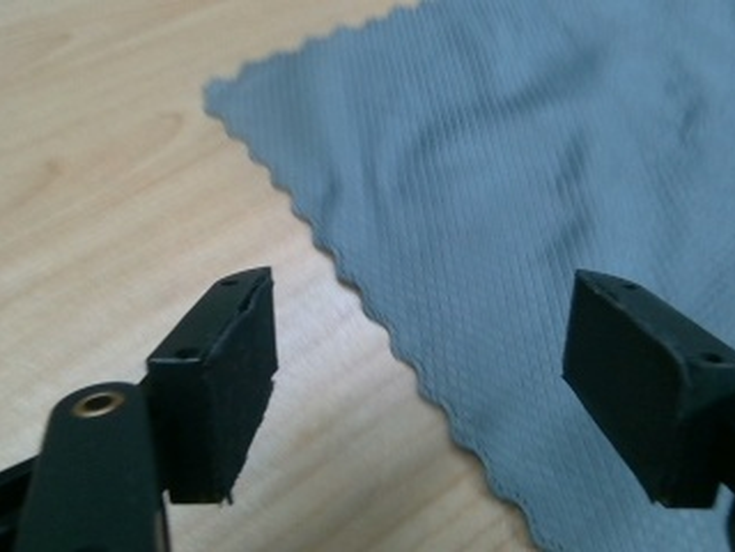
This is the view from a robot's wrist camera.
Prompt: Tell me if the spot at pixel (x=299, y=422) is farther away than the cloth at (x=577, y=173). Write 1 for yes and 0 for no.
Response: 0

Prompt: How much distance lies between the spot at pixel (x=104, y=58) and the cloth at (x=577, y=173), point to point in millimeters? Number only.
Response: 177

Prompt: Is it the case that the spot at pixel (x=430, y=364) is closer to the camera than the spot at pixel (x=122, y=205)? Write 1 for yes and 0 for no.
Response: 1

